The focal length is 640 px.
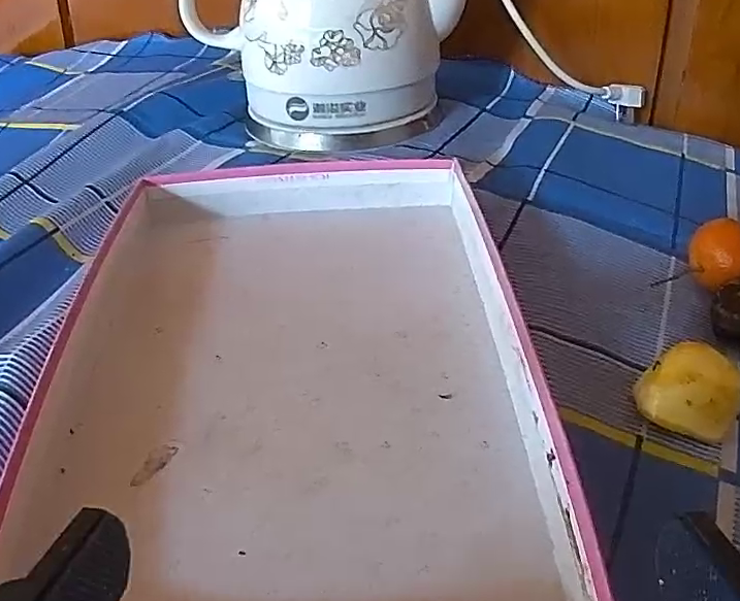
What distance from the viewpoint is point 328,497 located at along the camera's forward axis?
0.695 feet

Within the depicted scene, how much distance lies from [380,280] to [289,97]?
0.609ft

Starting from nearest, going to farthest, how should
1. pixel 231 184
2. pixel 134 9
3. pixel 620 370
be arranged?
1. pixel 620 370
2. pixel 231 184
3. pixel 134 9

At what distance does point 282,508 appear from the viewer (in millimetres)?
208

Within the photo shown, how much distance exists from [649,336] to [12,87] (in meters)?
0.716

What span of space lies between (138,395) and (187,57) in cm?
52.1

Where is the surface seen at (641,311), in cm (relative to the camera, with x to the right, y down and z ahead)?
(13.5, 0.5, 29.6)

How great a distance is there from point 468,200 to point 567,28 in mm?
302

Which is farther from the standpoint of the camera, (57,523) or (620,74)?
(620,74)

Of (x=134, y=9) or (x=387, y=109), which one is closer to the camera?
(x=387, y=109)

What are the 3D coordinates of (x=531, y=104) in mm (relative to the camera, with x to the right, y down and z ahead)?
(138, -170, 518)

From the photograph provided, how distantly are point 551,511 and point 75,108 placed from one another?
1.840ft

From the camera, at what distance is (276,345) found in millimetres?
273

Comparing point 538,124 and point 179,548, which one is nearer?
point 179,548

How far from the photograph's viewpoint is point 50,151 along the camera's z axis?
1.423ft

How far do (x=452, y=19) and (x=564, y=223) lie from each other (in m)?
0.183

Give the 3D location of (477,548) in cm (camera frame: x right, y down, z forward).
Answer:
(3.5, 8.1, 19.3)

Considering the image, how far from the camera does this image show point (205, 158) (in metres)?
0.434

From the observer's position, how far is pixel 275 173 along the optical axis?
1.159 ft

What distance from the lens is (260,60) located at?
420 mm

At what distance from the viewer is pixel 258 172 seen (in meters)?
0.353

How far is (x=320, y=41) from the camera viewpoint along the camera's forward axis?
1.288ft

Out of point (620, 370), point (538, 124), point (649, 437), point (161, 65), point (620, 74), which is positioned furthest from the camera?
point (161, 65)
